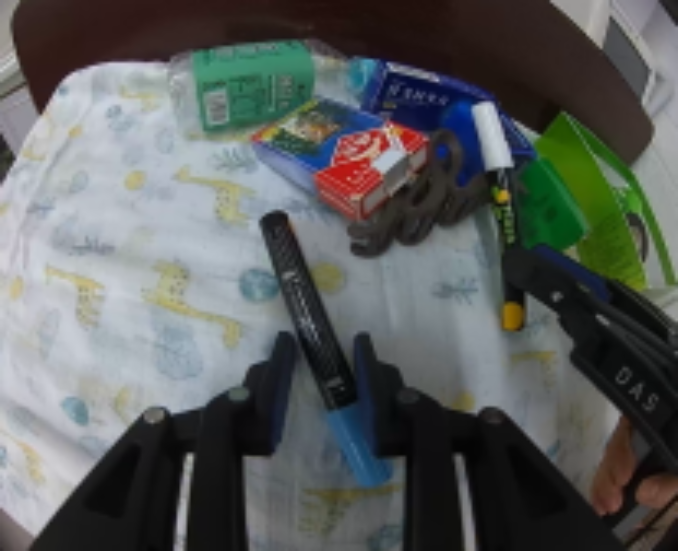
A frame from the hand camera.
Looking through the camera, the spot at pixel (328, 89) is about 0.18 metres away.
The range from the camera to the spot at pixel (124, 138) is 0.15 metres.
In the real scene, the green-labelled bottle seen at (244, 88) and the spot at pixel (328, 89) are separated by 0.07 metres, point to point.
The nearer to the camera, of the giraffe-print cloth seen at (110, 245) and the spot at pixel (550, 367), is the giraffe-print cloth seen at (110, 245).
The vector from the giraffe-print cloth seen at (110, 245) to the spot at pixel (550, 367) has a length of 0.29 metres.
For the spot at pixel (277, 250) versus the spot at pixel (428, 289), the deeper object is the spot at pixel (428, 289).
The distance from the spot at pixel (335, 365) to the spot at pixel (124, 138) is 0.22 metres.
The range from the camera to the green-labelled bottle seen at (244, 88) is 0.14 metres.
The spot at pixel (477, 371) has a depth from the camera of 0.14 metres.
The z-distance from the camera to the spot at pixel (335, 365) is 0.12 metres.
